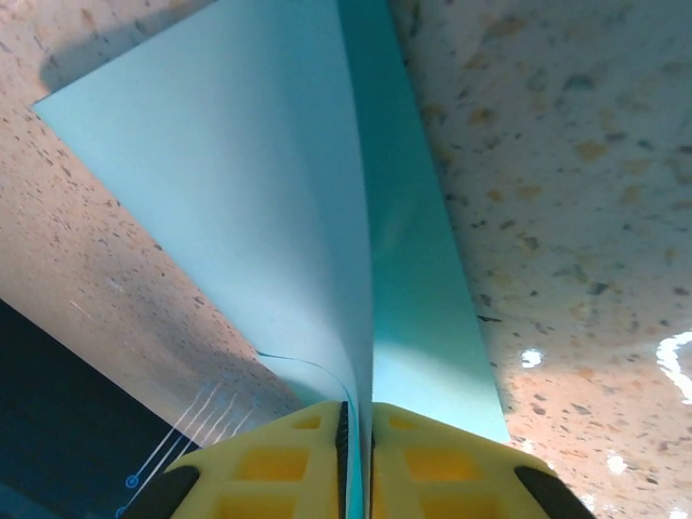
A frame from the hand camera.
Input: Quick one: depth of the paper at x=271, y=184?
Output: around 8.1 cm
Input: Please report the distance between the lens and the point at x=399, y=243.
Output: around 7.4 cm
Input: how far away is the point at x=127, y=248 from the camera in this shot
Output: around 15.2 cm
